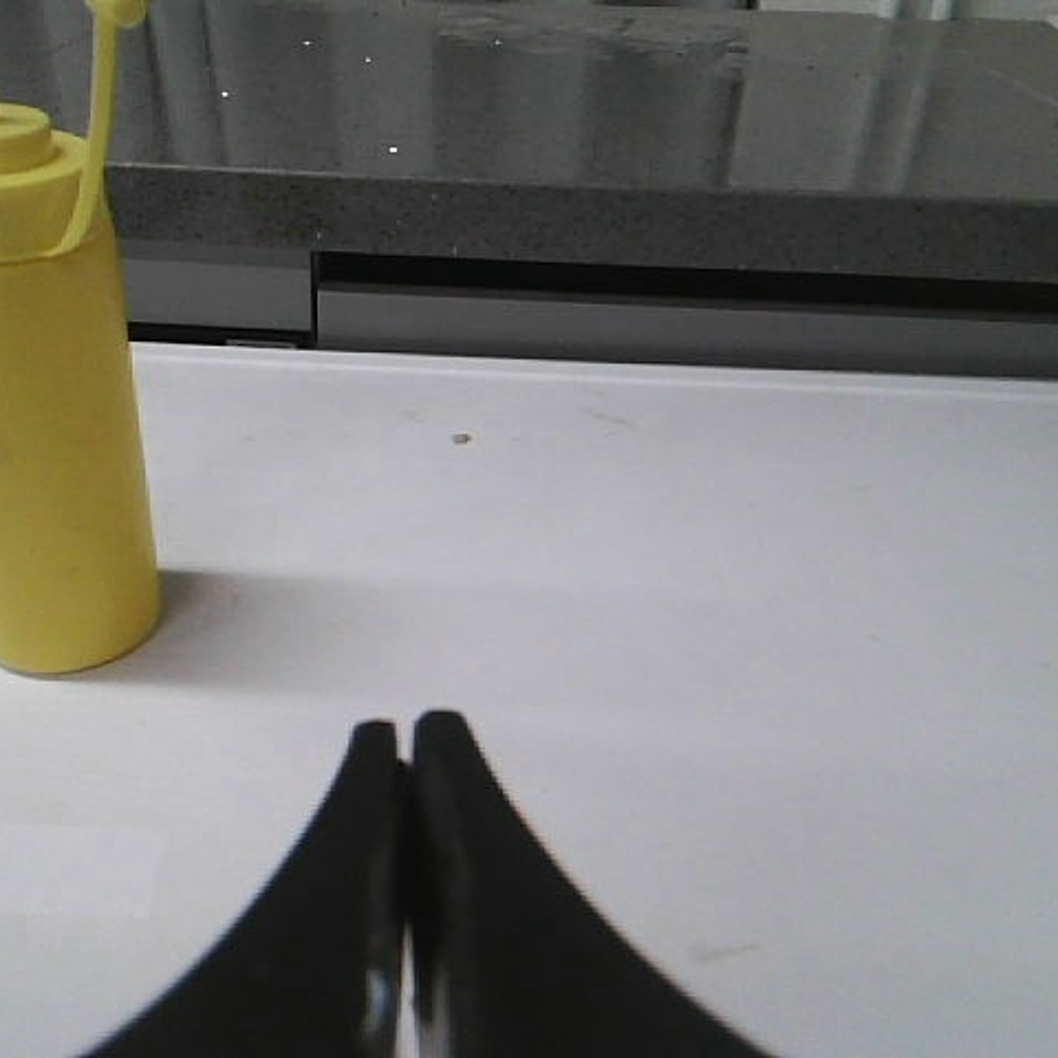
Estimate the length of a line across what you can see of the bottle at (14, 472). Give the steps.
Actual size: about 17.5 cm
Edges: (5, 105), (20, 671)
Size in the image = sqrt((20 - 5)^2 + (671 - 105)^2) = 566 px
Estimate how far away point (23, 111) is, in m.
0.301
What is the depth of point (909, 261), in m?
0.529
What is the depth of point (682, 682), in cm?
36.6
